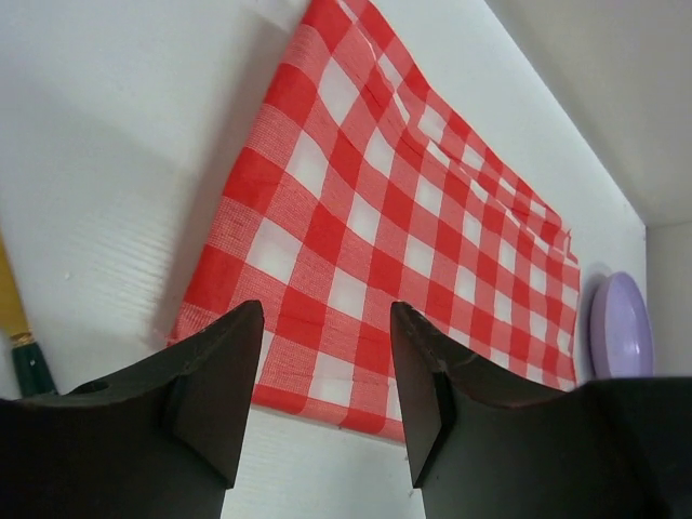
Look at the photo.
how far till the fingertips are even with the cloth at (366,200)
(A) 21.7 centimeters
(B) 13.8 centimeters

B

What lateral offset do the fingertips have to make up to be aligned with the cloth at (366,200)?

Right 1.8 centimeters

